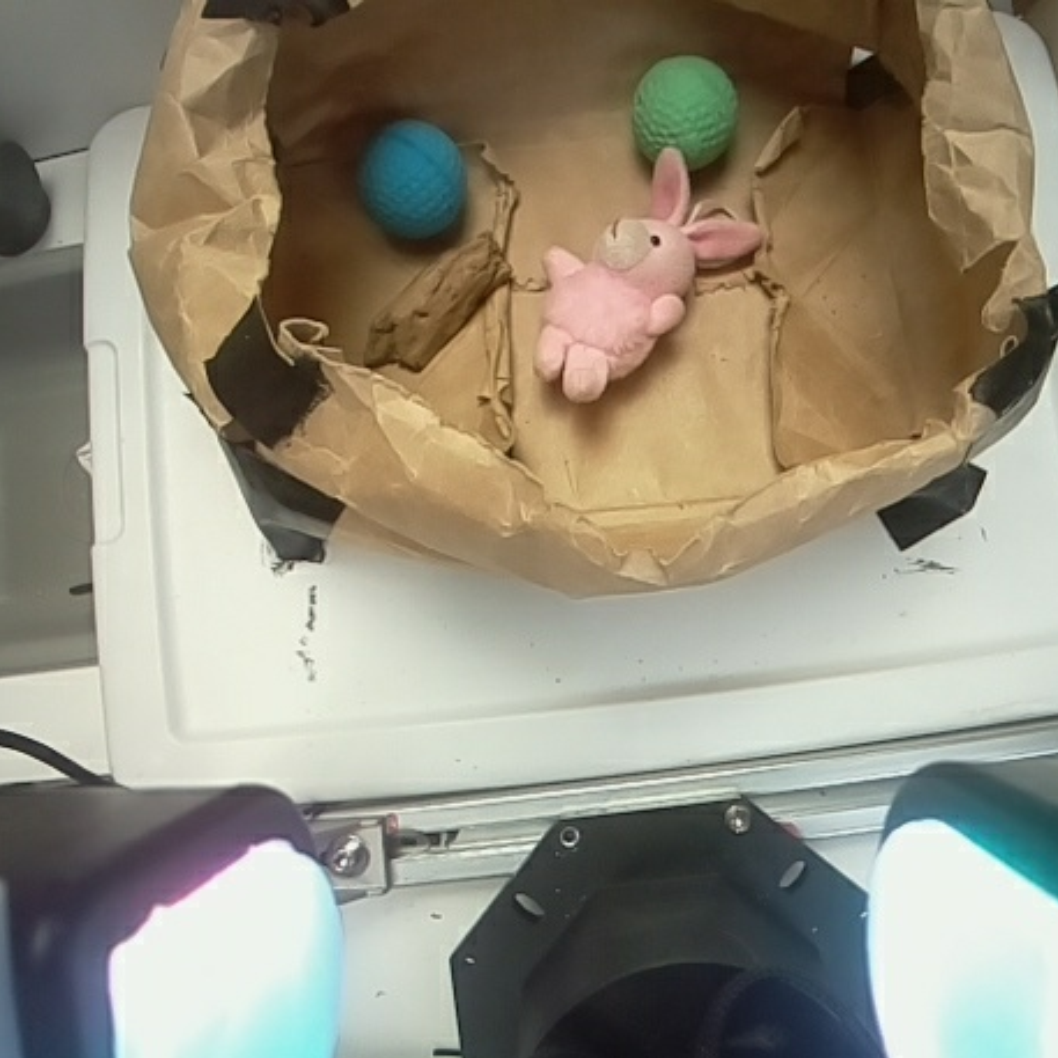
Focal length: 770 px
Reading across the image the way English is read, which one comes later, the pink bunny or the blue ball seen at (413, 174)?
Answer:
The pink bunny.
Suppose the pink bunny leans over sideways onto the blue ball seen at (413, 174). Which side of the pink bunny should be propped, left or right, camera's view?
Answer:
Left.
Sliding a ruler held flat across the picture from its top edge downward, which of the pink bunny or the green ball seen at (686, 105) does the ruler reach first?
Answer:
The green ball.
